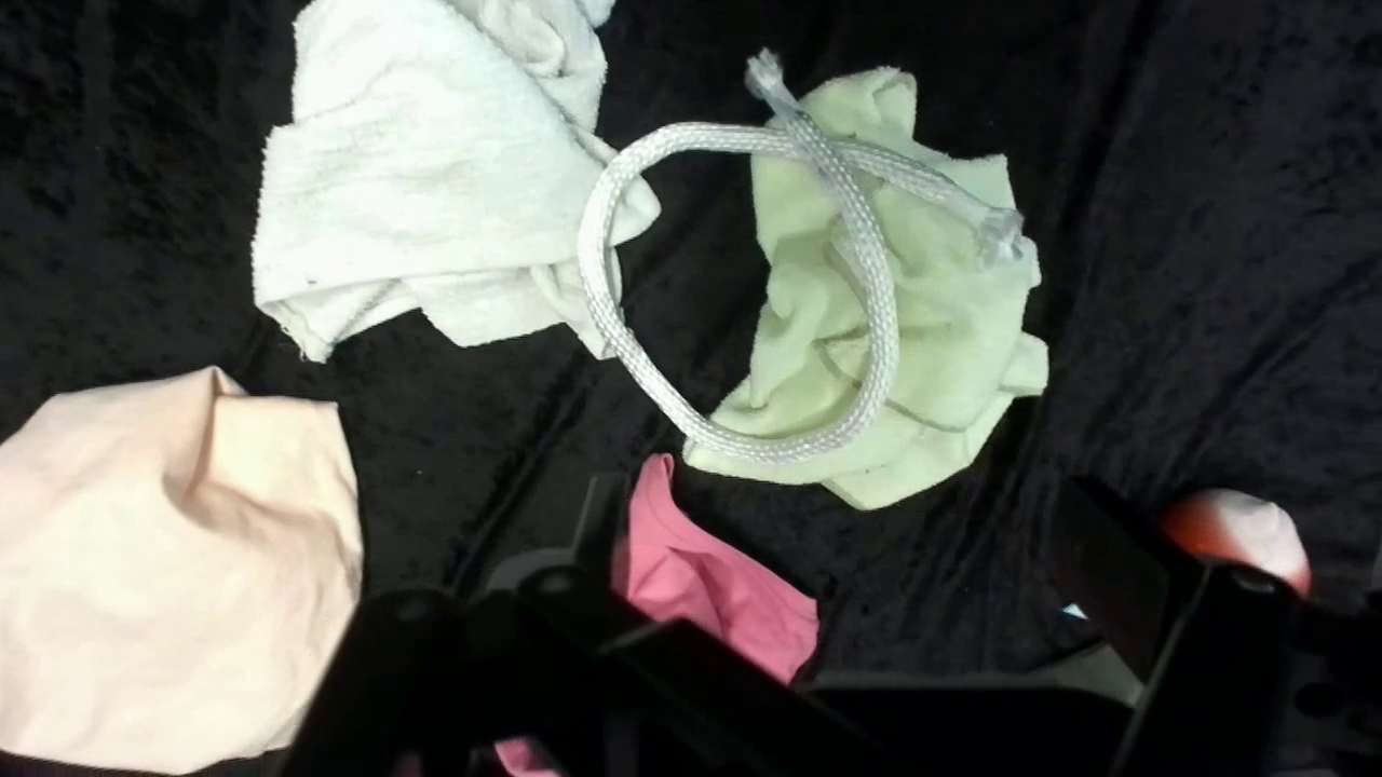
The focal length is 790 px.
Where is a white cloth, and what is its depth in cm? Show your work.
Location: (434, 160)
Edges: (262, 180), (594, 180)
Span in the image = 594 - 262 = 332 px
Physical span ≈ 15.8 cm
Depth = focal length × physical span / span in the image = 790 × 15.8 / 332 = 37.6 cm
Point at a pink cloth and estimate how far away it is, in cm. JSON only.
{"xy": [698, 581], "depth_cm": 45.5}
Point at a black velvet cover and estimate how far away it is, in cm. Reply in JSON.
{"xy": [1178, 111], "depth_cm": 40.1}
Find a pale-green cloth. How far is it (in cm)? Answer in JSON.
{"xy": [972, 365], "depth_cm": 38.0}
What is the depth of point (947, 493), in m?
0.470
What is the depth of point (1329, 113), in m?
0.400
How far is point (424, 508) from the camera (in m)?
0.482
